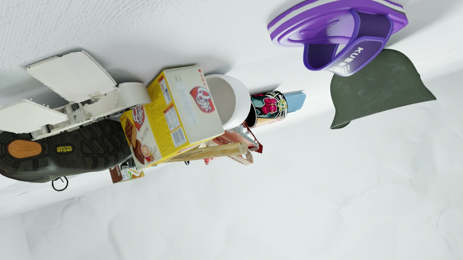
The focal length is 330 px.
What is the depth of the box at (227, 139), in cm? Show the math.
Opposite edges: (202, 144), (262, 146)
Real size ≈ 14.0 cm
Apparent size = √((262 − 202)² + (146 − 144)²) = 60 px
Depth = focal length × real size / apparent size = 330 × 14.0 / 60 = 77.0 cm
